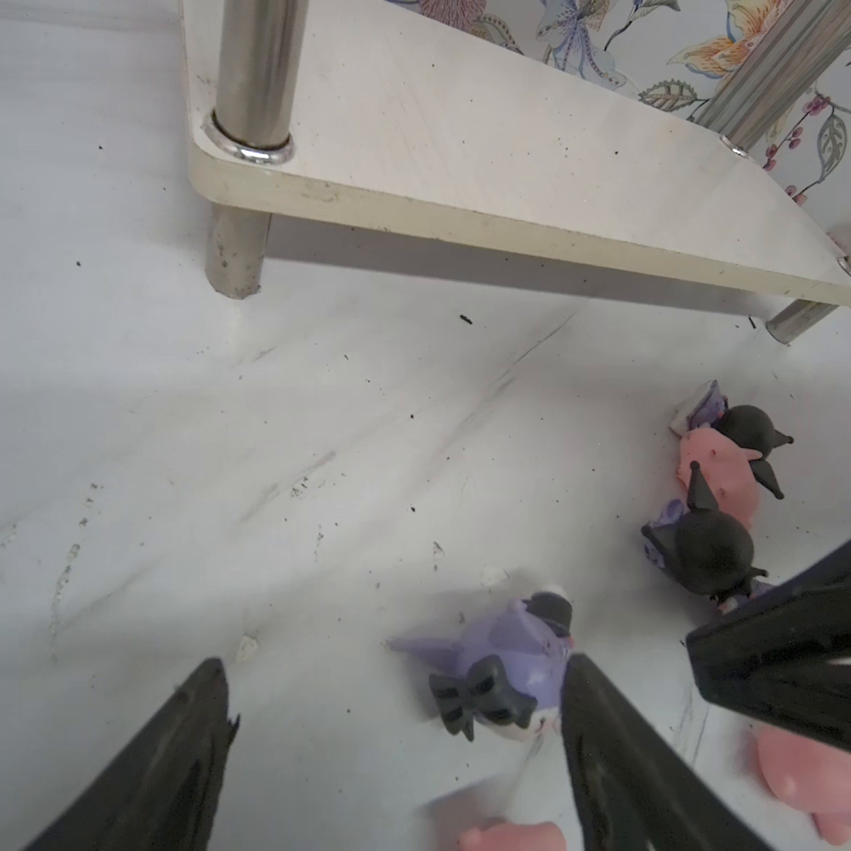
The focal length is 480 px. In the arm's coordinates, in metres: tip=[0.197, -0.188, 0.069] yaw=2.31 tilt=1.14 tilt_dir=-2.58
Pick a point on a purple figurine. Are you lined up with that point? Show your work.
Purple figurine: pixel (503, 662)
Where the gripper would land if it went straight down: (315, 725)
Gap right in the image ~ 0.045 m
Gap up in the image ~ 0.012 m
Image right, in the arm's axes = (cos(yaw), sin(yaw)) = (cos(2.31), sin(2.31)) = (-0.674, 0.739)
Image up, in the arm's axes = (-sin(yaw), cos(yaw)) = (-0.739, -0.674)
Move = gap right * image right + gap up * image up = 0.045 * (-0.674, 0.739) + 0.012 * (-0.739, -0.674) = (-0.039, 0.025) m
Goal = tip + move = (0.197, -0.188) + (-0.039, 0.025) = (0.158, -0.163) m
Distance to move = sqrt((-0.039)**2 + 0.025**2) = 0.046 m
Lined up (within 0.02 m)? 0.046 >= 0.02, so no
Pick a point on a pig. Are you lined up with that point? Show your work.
Pig: pixel (719, 471)
Where the gripper would land if it went straight down: (315, 725)
Gap right in the image ~ 0.191 m
Gap up in the image ~ 0.106 m
Image right, in the arm's axes = (cos(yaw), sin(yaw)) = (cos(2.31), sin(2.31)) = (-0.674, 0.739)
Image up, in the arm's axes = (-sin(yaw), cos(yaw)) = (-0.739, -0.674)
Move = gap right * image right + gap up * image up = 0.191 * (-0.674, 0.739) + 0.106 * (-0.739, -0.674) = (-0.207, 0.070) m
Goal = tip + move = (0.197, -0.188) + (-0.207, 0.070) = (-0.010, -0.118) m
Distance to move = sqrt((-0.207)**2 + 0.070**2) = 0.219 m
Lined up (within 0.02 m)? 0.219 >= 0.02, so no
